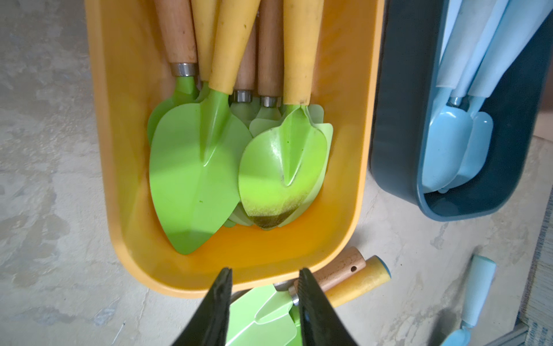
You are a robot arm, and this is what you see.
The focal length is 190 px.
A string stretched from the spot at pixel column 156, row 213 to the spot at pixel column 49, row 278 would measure 104mm.
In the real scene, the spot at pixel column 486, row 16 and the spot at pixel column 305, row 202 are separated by 211mm, point to point.
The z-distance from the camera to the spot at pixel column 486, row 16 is 161mm.
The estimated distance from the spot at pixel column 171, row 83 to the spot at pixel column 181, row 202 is 87mm.
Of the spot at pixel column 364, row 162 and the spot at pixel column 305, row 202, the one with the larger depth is the spot at pixel column 305, row 202.
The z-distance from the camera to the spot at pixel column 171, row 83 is 152mm.
